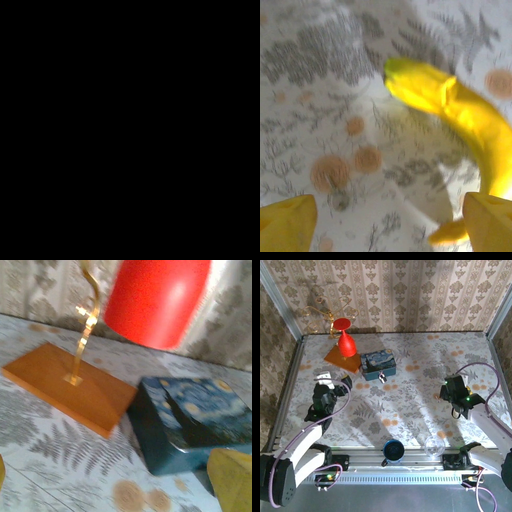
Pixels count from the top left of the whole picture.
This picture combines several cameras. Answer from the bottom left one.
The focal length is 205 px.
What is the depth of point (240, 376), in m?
0.555
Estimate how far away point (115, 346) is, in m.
0.513
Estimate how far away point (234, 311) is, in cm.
49.2
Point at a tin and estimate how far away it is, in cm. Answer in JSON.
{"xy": [199, 422], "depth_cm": 26.9}
